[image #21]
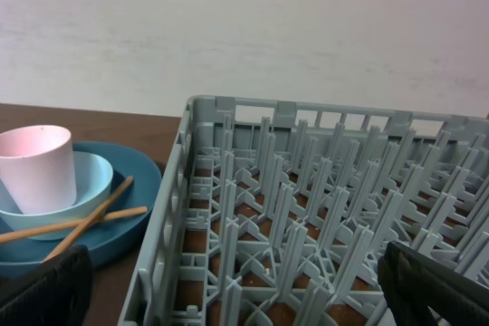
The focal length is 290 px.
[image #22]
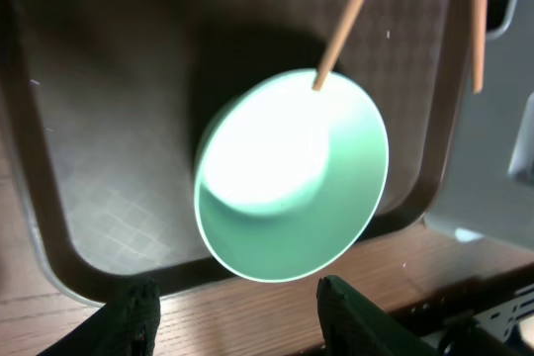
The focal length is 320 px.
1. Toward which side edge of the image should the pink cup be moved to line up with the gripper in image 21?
Right
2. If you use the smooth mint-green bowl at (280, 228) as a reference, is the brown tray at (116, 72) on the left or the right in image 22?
Left
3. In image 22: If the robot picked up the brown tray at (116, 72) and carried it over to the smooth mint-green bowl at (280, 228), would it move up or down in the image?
Down
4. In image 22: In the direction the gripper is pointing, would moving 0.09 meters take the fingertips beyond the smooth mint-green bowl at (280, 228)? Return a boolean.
False
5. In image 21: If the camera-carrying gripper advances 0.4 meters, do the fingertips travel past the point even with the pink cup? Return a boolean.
True
